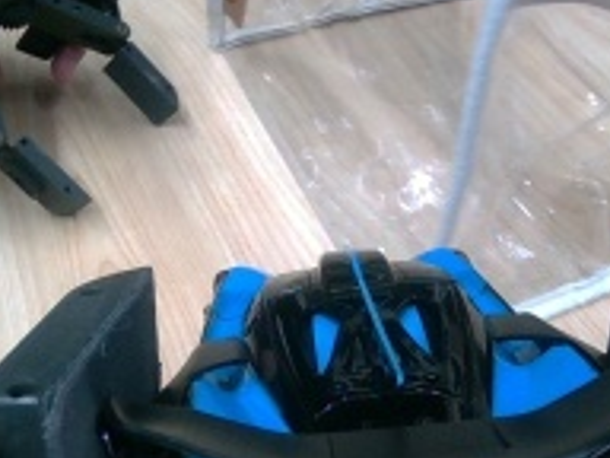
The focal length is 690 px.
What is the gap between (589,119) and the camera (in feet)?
1.29

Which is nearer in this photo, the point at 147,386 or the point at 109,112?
the point at 147,386

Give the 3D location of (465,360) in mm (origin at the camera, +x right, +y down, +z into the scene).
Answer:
(22, 18, 92)

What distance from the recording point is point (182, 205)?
1.113 feet

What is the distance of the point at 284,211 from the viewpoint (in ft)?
1.11

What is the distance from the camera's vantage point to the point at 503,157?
1.214ft

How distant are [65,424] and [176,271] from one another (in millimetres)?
242

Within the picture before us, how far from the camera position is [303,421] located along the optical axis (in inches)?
3.47

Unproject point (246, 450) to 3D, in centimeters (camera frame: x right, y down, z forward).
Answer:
(-0.6, 2.4, 7.5)

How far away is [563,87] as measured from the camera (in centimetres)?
41.6

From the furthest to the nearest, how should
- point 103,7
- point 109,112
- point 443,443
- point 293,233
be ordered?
point 109,112, point 103,7, point 293,233, point 443,443

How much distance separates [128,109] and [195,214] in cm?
8.9

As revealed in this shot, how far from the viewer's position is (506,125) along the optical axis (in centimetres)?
38.9

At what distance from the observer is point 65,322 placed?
0.280 ft

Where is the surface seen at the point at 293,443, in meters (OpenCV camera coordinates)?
(-0.001, 0.024, 0.075)

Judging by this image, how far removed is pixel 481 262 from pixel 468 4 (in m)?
0.23

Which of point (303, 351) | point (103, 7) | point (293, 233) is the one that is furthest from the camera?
point (103, 7)

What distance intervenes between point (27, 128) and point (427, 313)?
32.6cm

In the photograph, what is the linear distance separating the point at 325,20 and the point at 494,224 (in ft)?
0.63

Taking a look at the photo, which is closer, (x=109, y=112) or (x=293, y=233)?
(x=293, y=233)

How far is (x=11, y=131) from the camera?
37.1 centimetres

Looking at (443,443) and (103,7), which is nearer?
(443,443)

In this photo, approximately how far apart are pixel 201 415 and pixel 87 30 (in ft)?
1.01
